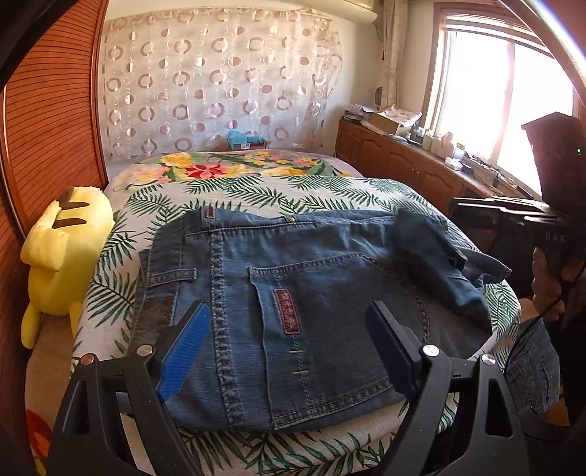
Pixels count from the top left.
Input: How do the wooden cabinet at <403, 165> and the leaf-print bed at <256, 190> compare, which is closer to the camera?
A: the wooden cabinet
B: the leaf-print bed
Output: B
Input: Quick one: depth of the point at <368, 64>?
A: 5.4 feet
B: 8.7 feet
C: 21.9 feet
D: 13.8 feet
Output: A
Input: The patterned curtain at <220, 81> — depth?
A: 8.2 feet
B: 4.8 feet
Output: B
